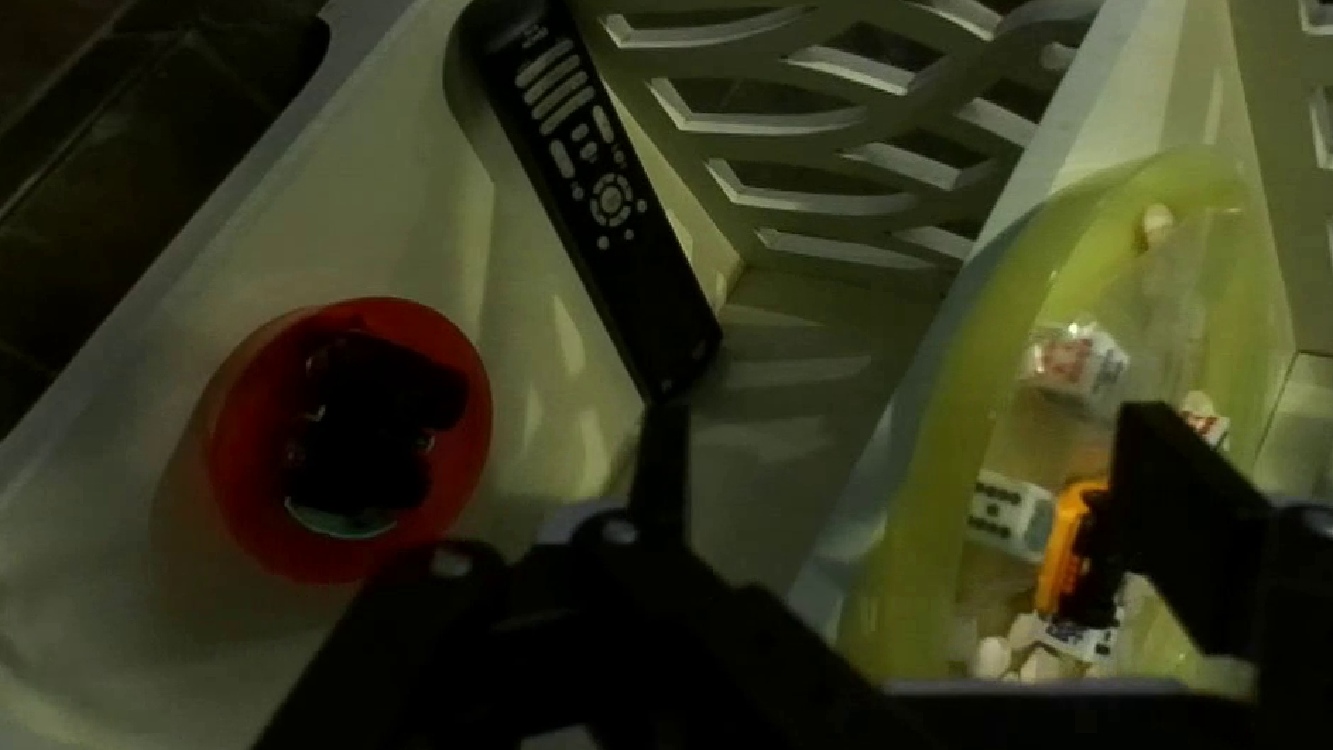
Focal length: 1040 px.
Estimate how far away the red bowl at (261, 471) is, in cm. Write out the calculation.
Real size: about 11.4 cm
Edge pixels: (213, 506), (481, 363)
Size in the image = sqrt((481 - 213)^2 + (506 - 363)^2) = 304 px
Depth = focal length * real size / size in the image = 1040 * 11.4 / 304 = 39.0 cm
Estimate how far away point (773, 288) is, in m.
0.59
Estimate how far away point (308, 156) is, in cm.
41.2
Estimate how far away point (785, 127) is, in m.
0.48
